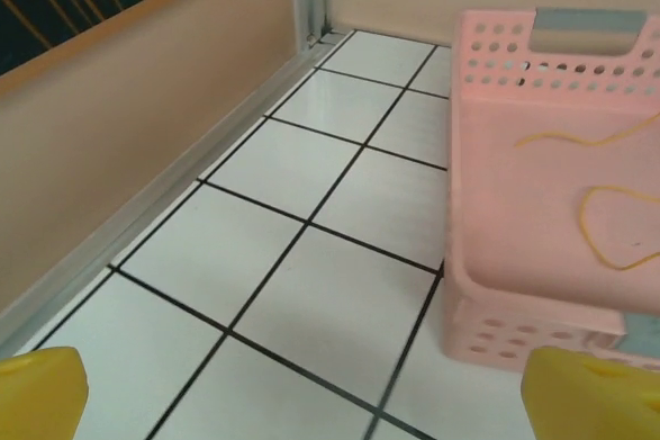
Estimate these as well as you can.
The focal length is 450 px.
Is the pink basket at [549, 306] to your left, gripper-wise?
nope
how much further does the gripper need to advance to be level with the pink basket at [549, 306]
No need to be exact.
3 inches
